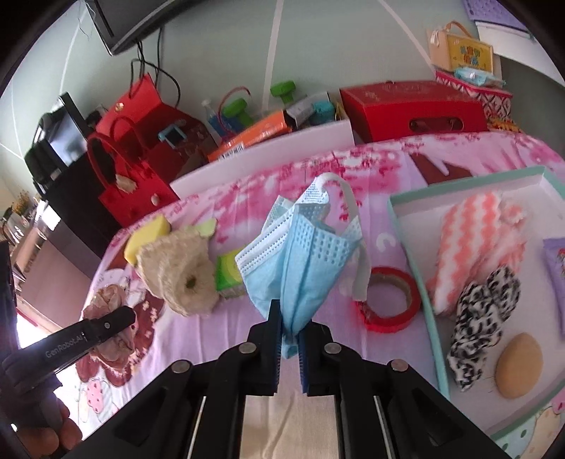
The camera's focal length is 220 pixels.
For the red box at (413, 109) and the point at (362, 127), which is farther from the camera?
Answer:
point at (362, 127)
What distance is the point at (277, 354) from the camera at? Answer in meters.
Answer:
0.078
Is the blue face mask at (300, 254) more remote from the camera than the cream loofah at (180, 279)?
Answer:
no
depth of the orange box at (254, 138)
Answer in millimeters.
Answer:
387
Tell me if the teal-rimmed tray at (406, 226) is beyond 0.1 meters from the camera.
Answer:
yes
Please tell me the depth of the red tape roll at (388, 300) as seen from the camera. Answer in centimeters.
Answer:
16.1
